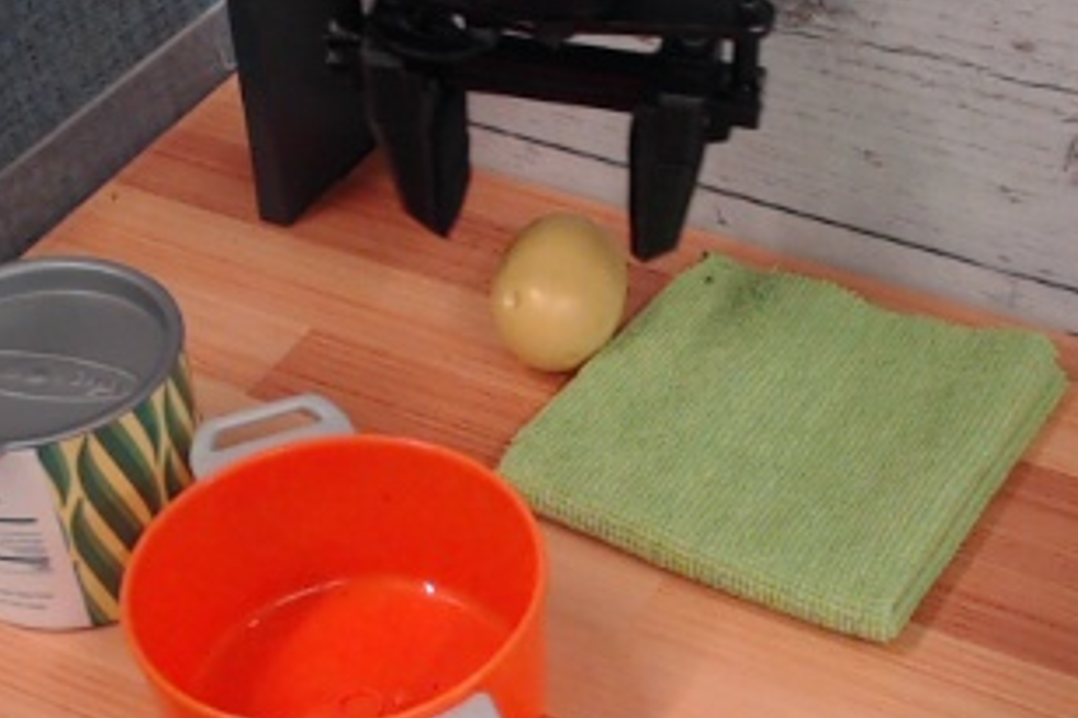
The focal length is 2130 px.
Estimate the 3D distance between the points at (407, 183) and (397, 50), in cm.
3.7
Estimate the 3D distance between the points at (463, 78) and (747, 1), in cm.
6.8
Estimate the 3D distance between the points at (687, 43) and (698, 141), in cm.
2.1
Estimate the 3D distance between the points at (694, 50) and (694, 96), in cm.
1.1
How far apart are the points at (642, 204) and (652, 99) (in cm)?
2.9
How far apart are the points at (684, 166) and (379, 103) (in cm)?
7.1
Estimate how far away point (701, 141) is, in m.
0.479
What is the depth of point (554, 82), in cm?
48.2
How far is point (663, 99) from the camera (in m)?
0.470
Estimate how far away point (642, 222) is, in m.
0.500
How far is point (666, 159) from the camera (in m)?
0.482
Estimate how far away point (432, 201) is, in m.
0.506
